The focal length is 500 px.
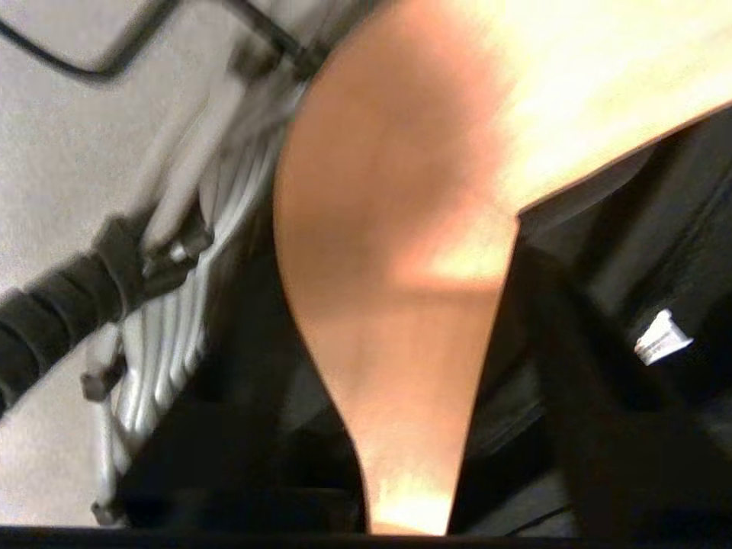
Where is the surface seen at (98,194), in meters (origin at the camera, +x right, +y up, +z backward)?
(-0.215, 0.065, -0.399)

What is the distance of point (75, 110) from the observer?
14.75 inches

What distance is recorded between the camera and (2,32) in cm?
34.6

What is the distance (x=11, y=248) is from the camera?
40.2 cm

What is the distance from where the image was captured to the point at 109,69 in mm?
366

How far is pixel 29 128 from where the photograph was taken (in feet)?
1.225

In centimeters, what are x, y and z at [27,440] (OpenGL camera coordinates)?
(-30.4, -14.9, -44.0)

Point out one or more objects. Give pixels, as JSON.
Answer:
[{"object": "round white laundry basket", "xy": [162, 351]}, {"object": "orange cloth", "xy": [399, 191]}, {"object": "garment", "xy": [720, 229]}]

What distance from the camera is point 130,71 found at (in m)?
0.368

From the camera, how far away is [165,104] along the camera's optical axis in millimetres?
375

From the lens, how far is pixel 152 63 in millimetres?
366
